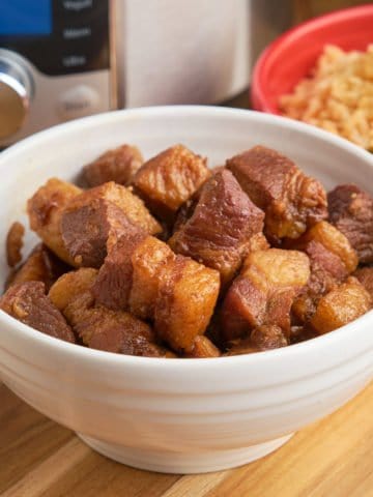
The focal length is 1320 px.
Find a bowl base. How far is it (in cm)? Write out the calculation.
Location: (182, 458)
Edges: (83, 441), (286, 441)
Size in pixels = 286 − 83 = 203 px
Actual size ≈ 7.4 cm
Distance = focal length × actual size ÷ size in pixels = 1320 × 7.4 ÷ 203 = 48.1 cm
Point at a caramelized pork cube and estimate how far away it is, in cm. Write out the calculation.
Location: (220, 226)
Edges: (207, 266), (233, 176)
Size in pixels = √((233 − 207)² + (266 − 176)²) = 94 px
Actual size ≈ 3.4 cm
Distance = focal length × actual size ÷ size in pixels = 1320 × 3.4 ÷ 94 = 47.7 cm
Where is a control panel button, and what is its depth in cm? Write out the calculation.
Location: (78, 103)
Edges: (57, 110), (98, 94)
Size in pixels = √((98 − 57)² + (110 − 94)²) = 44 px
Actual size ≈ 2.1 cm
Distance = focal length × actual size ÷ size in pixels = 1320 × 2.1 ÷ 44 = 63.0 cm
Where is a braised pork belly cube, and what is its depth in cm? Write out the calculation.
Location: (159, 288)
Edges: (106, 258), (209, 317)
Size in pixels = √((209 − 106)² + (317 − 258)²) = 119 px
Actual size ≈ 4.2 cm
Distance = focal length × actual size ÷ size in pixels = 1320 × 4.2 ÷ 119 = 46.6 cm
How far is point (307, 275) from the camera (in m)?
0.48
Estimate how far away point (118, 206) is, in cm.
50.4
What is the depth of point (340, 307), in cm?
46.4
